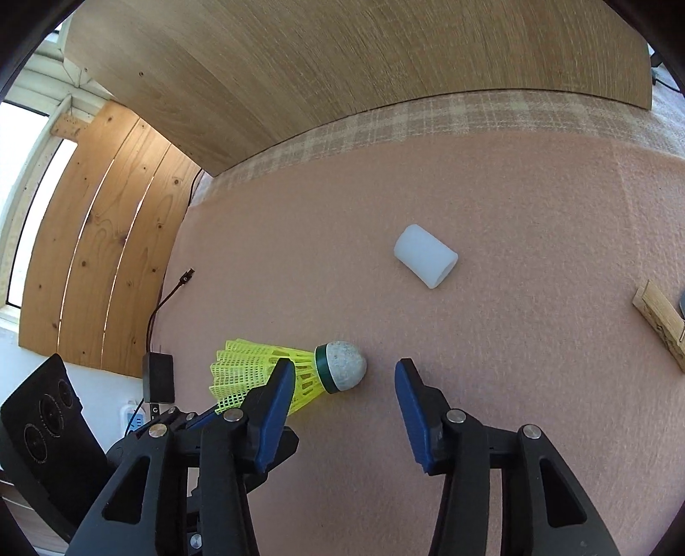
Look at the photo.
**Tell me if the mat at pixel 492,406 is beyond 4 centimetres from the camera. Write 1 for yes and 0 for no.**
1

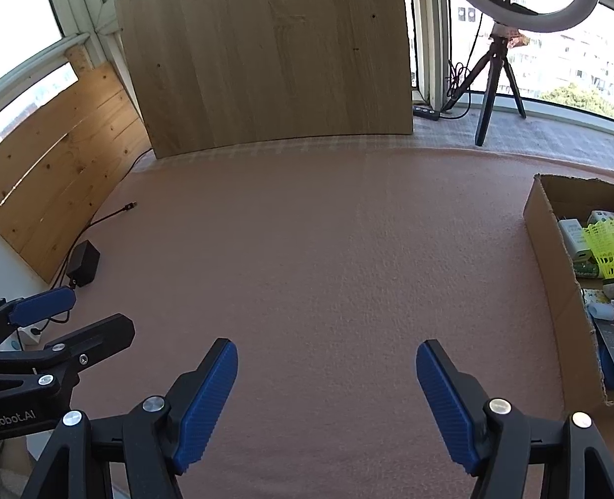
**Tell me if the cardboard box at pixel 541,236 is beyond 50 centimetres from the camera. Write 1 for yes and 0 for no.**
0

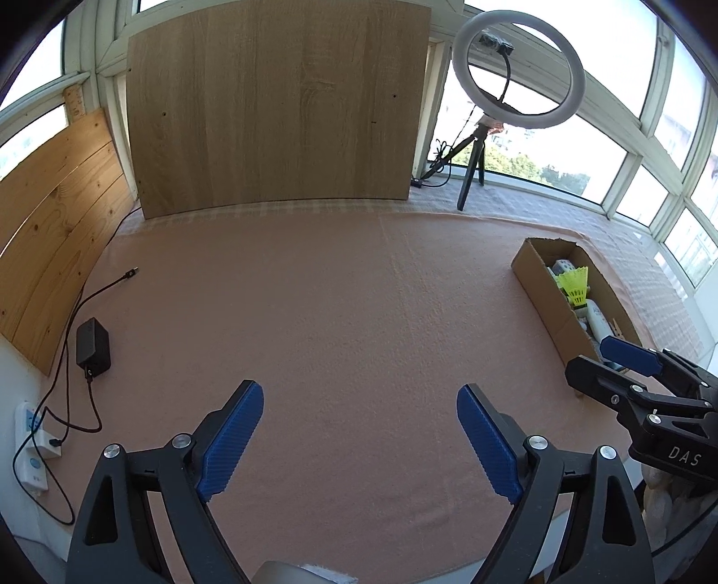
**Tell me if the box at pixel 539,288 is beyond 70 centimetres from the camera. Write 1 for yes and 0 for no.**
0

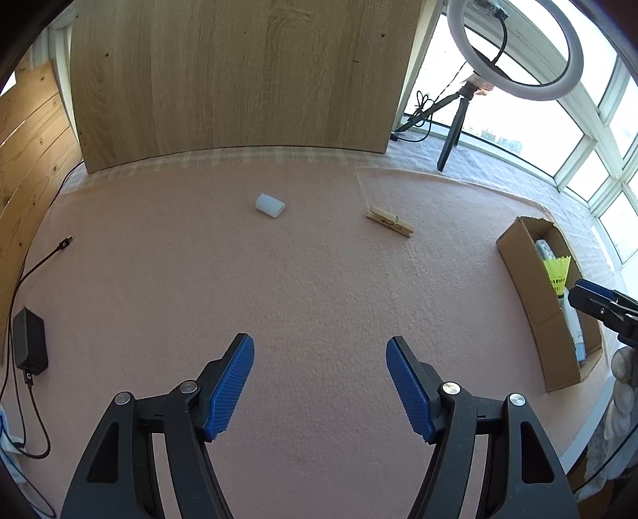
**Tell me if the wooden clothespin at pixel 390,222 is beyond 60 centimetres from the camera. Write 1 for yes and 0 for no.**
0

